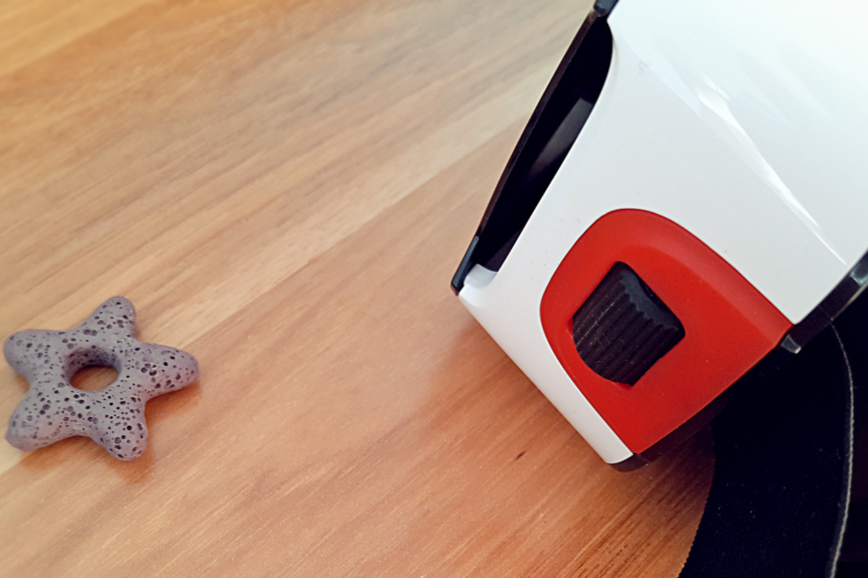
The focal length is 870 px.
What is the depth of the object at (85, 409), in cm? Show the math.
Edge pixels: (8, 363), (197, 363)
Real size ~ 4.4 cm
Size in pixels = 197 - 8 = 189 px
Distance = focal length * real size / size in pixels = 870 * 4.4 / 189 = 20.3 cm
